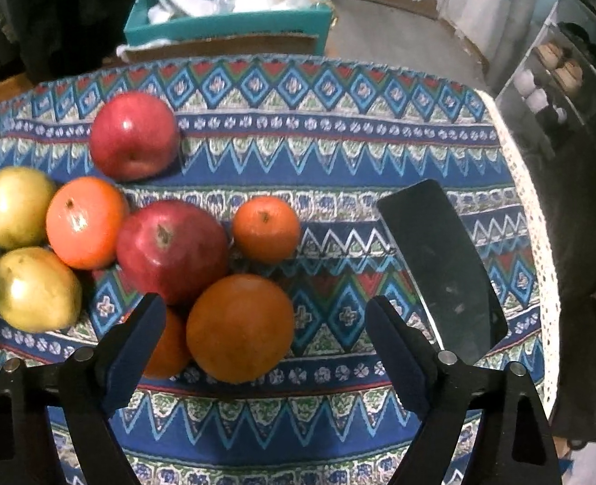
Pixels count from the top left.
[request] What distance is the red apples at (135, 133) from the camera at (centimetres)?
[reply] 15.1
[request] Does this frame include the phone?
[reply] Yes.
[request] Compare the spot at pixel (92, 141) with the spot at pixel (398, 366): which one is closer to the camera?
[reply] spot at pixel (398, 366)
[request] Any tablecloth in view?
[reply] Yes.
